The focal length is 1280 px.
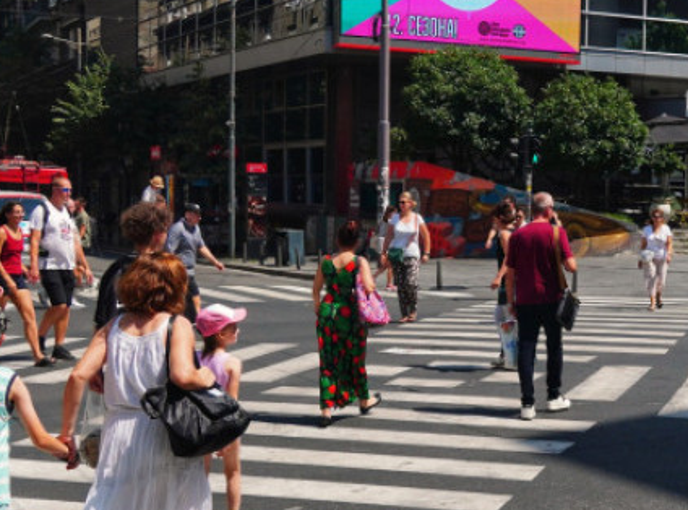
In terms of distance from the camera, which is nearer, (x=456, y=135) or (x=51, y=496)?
(x=51, y=496)

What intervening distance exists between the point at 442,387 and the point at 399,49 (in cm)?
2681

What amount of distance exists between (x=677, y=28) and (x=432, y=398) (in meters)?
33.4

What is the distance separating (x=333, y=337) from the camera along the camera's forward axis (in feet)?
33.5

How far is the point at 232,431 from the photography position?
199 inches

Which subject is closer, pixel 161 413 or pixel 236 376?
pixel 161 413

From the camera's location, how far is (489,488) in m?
7.91

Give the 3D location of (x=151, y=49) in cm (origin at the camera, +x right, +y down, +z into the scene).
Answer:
(-801, -870, 5594)

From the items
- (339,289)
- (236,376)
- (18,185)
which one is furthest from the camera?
(18,185)

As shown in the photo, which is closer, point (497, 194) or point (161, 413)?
point (161, 413)

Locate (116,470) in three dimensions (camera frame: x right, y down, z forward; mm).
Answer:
(-868, 832, 5131)

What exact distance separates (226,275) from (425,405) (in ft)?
68.1

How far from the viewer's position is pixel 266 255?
3761cm

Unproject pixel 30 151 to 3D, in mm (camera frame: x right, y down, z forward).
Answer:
(-14851, -4946, 64238)

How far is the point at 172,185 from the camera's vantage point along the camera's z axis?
143ft

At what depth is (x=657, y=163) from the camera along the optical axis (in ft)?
124

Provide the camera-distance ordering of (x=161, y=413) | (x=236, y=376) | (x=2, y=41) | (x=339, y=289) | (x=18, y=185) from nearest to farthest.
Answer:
(x=161, y=413)
(x=236, y=376)
(x=339, y=289)
(x=18, y=185)
(x=2, y=41)

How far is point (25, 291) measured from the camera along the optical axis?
45.3ft

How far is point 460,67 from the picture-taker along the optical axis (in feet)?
117

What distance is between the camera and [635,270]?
31.1m

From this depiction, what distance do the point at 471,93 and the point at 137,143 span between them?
55.6 feet

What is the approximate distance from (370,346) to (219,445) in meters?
10.5

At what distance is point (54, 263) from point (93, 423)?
16.5 feet
